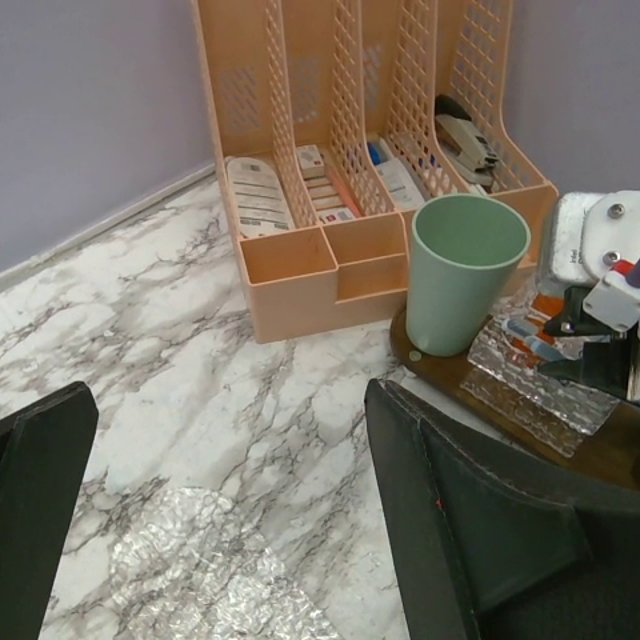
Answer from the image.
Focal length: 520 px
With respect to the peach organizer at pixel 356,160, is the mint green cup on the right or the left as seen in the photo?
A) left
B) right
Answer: B
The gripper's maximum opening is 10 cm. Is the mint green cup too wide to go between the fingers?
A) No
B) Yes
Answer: A
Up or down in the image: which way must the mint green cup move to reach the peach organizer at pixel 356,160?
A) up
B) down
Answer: A
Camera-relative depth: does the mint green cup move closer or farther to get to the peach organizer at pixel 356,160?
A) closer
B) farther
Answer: B
